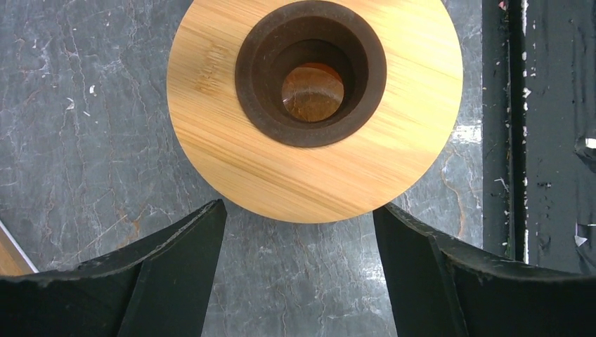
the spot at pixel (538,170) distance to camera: 25 cm
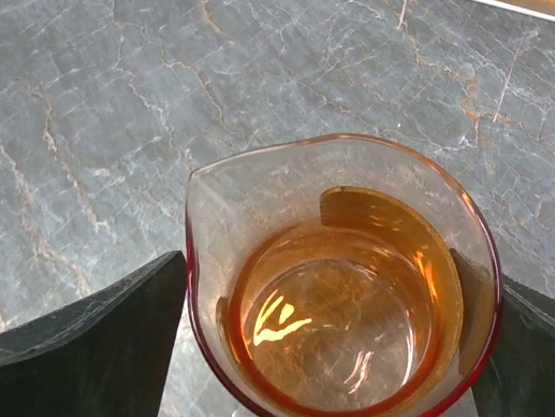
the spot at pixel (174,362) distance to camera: 22 cm
